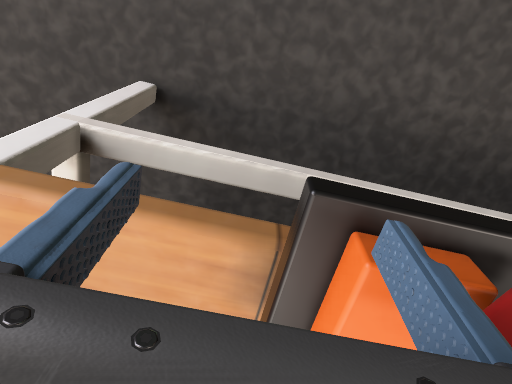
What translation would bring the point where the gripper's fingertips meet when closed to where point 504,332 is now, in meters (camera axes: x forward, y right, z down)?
(0.013, 0.120, 0.061)

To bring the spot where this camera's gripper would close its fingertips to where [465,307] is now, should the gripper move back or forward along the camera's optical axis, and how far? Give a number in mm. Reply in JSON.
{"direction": "back", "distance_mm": 48}

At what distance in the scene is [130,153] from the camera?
2.104ft

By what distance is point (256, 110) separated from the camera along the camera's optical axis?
1097mm

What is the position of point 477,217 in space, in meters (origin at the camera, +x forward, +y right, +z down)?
(0.258, 0.171, 0.020)

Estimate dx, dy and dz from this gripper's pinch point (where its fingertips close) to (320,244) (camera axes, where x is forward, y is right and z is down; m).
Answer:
(0.097, 0.045, 0.030)

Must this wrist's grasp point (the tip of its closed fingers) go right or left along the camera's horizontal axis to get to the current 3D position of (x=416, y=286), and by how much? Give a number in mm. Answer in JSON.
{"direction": "right", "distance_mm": 54}

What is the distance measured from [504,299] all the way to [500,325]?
32 millimetres

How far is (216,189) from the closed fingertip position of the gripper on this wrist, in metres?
1.084

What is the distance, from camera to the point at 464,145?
1133mm

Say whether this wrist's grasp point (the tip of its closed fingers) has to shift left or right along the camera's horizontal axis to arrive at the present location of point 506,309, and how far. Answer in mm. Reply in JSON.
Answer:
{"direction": "right", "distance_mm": 134}

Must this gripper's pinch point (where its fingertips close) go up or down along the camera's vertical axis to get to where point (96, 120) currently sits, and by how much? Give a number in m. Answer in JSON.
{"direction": "up", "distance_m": 0.149}

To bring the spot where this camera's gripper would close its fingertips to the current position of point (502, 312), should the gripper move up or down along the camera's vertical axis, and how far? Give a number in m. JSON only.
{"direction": "down", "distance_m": 0.056}

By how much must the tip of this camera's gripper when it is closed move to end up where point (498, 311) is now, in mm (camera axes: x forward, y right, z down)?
(29, 128, 56)

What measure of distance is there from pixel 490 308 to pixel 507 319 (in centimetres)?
1.0

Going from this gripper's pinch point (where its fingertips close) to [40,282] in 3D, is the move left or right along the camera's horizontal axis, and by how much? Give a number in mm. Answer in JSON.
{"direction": "left", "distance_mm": 42}

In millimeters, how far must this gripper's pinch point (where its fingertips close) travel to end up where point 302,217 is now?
96

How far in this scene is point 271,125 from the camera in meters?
1.118

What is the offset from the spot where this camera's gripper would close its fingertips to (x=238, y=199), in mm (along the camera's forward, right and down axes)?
(1090, -68, 19)
